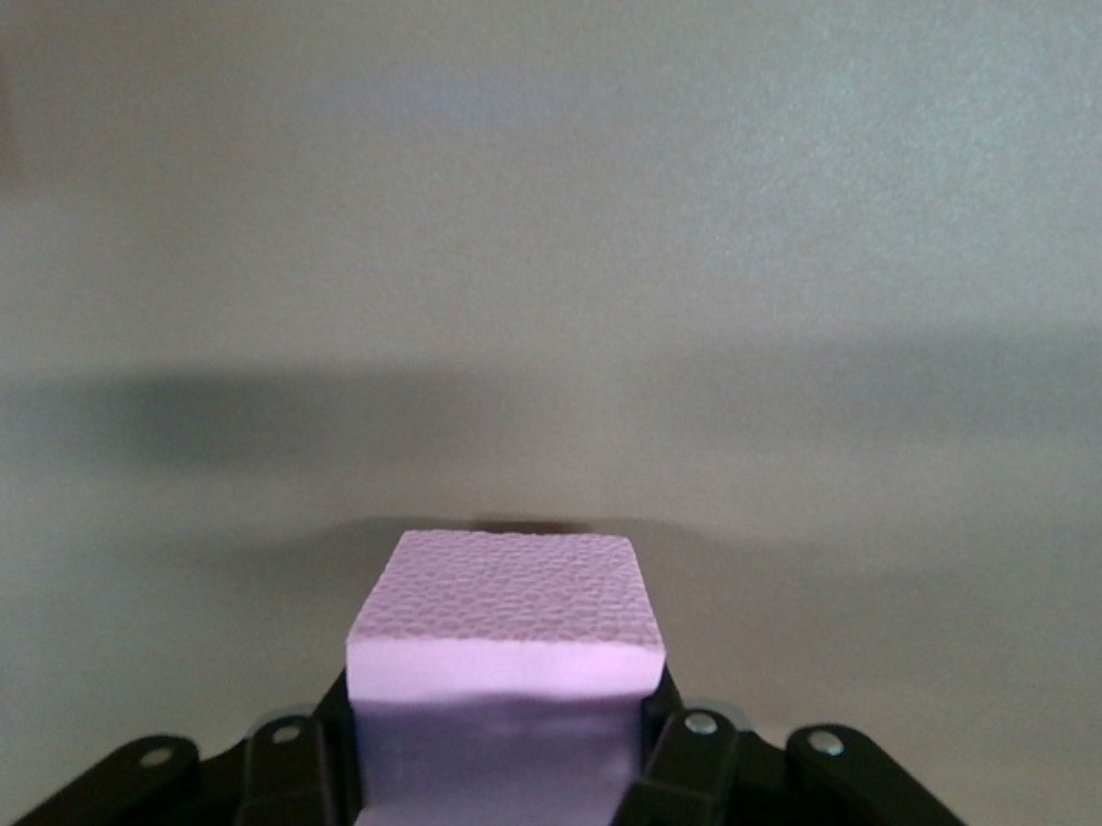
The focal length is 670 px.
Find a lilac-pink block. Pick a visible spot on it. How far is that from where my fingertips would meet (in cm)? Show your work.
Where the fingertips would meet: at (511, 658), depth ≈ 16.4 cm
Lilac-pink block: at (507, 654), depth ≈ 12.0 cm
Ahead = object depth − fingertip depth = 12.0 − 16.4 = -4.4 cm
Right of the fingertips ≈ 0.2 cm
Down from the fingertips ≈ -1.7 cm
Total distance = √(ahead² + right² + down²) = √((-4.4)² + 0.2² + (-1.7)²) = 4.7 cm
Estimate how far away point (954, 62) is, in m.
0.17
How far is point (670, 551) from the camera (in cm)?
20.7
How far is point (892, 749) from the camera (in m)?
0.21
